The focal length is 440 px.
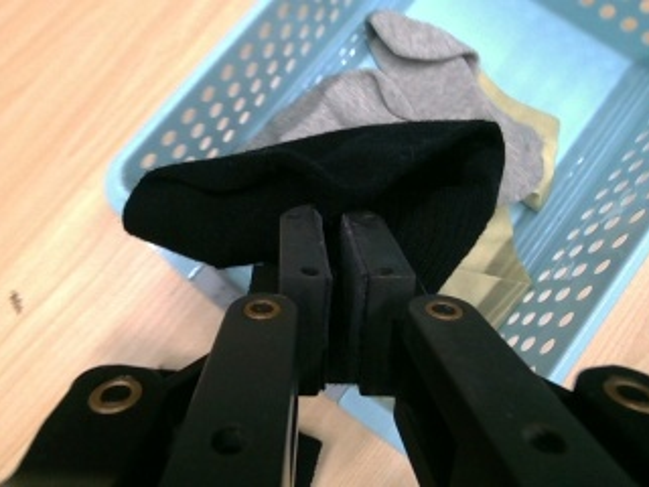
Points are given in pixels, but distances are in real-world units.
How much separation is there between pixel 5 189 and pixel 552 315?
1.107 ft

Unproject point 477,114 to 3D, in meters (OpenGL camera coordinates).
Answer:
(0.092, 0.077, -0.270)

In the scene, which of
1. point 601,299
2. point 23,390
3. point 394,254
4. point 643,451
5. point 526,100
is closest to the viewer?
point 643,451

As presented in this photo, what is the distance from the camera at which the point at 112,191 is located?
0.195 meters

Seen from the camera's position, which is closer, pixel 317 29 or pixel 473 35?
pixel 317 29

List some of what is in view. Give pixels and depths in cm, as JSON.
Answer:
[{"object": "grey sock", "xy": [416, 70], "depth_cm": 29.0}, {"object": "basket", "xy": [579, 203], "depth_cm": 28.1}, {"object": "black sock", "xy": [325, 187], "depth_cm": 12.5}]

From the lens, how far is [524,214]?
28.2cm

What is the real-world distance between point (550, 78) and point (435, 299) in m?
0.284

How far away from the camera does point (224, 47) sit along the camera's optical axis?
0.694 feet

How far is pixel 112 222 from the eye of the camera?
279 mm

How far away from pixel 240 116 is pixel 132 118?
0.085m

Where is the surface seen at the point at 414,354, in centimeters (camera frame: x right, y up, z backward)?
(1.5, -1.8, -7.4)

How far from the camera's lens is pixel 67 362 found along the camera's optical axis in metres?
0.261

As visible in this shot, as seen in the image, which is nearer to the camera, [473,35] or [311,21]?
[311,21]

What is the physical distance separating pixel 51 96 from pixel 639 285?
404mm

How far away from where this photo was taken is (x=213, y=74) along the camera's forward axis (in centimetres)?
21.6

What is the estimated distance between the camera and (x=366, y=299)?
0.085 m

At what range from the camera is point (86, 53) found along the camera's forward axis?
30.2 cm
